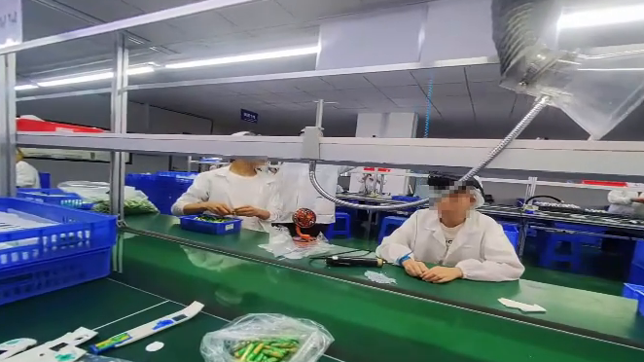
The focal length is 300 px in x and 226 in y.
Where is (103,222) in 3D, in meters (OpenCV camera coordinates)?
(-0.551, 0.145, 0.806)

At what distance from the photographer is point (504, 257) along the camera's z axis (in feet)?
3.20

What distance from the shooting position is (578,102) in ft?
1.30

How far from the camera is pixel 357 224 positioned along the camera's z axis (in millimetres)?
5232

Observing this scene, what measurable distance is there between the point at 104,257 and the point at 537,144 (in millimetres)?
999

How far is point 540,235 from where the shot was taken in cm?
344.0

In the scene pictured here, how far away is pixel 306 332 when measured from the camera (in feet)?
1.49

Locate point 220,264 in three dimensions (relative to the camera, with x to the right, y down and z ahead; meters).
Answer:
(-0.596, 0.670, 1.813)

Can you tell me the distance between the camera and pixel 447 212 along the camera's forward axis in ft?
3.61

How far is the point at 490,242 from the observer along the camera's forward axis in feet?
3.37

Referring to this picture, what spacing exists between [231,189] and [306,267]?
86.3 centimetres

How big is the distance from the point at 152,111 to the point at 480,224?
293.67 inches

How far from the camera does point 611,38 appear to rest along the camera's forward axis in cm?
64.6

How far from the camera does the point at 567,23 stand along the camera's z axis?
2.092 feet

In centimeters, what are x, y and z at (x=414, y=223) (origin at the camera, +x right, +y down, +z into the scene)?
(38.8, 23.8, 121.3)
